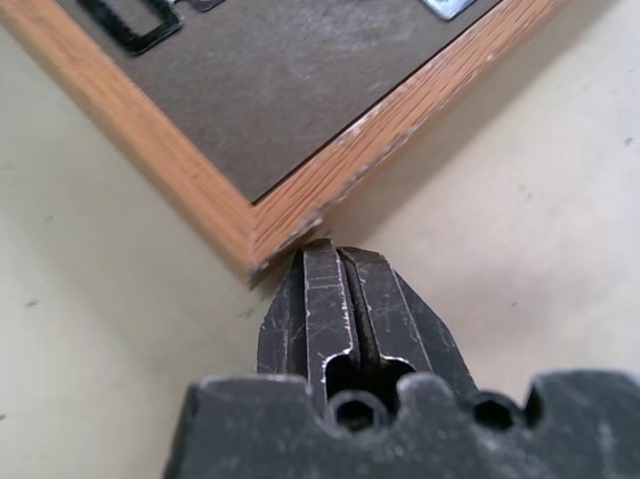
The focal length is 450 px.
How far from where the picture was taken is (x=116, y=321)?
0.341ft

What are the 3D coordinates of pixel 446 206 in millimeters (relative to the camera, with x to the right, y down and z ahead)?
(35, -9, 125)

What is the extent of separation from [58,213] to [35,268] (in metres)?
0.015

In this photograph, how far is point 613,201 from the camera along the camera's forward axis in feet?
0.431

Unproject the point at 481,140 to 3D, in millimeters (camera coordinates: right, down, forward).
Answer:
(47, -29, 133)

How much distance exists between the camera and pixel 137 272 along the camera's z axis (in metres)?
0.108

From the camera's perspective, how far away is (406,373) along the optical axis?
0.207 ft

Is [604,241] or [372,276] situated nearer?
[372,276]

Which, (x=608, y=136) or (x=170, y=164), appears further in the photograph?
(x=608, y=136)

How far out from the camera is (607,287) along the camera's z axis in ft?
0.402

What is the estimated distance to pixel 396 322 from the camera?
69 mm

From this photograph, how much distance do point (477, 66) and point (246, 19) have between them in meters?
0.058

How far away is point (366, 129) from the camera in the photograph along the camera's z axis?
0.100 m

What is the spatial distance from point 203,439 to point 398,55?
96mm

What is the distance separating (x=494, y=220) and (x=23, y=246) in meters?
0.122

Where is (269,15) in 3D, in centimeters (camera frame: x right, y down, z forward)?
(-1.2, -5.5, 11.0)

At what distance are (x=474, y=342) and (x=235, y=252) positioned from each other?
0.064 m

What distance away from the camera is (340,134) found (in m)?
0.101

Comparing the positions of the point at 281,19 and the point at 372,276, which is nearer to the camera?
the point at 372,276

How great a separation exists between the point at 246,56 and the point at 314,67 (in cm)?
1.6

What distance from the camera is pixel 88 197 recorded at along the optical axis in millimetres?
113
